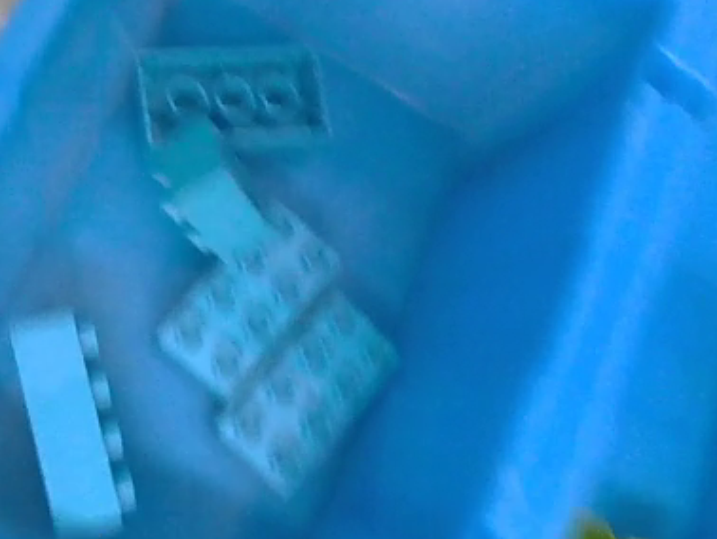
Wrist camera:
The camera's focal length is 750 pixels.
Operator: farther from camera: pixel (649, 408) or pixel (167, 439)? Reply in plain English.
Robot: Looks like pixel (649, 408).
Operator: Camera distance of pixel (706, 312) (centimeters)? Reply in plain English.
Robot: Close to 33.8 cm.
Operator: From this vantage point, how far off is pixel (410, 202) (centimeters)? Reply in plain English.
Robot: The depth is 29.8 cm.
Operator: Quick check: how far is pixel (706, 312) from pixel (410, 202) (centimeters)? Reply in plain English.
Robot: It comes to 14.5 cm.
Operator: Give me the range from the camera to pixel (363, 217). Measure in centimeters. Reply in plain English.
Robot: Pixel (363, 217) sits about 29.0 cm away.
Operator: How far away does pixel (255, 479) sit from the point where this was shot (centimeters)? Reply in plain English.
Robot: Depth: 25.6 cm.
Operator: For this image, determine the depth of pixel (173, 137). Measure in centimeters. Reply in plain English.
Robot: I'd say 24.8 cm.
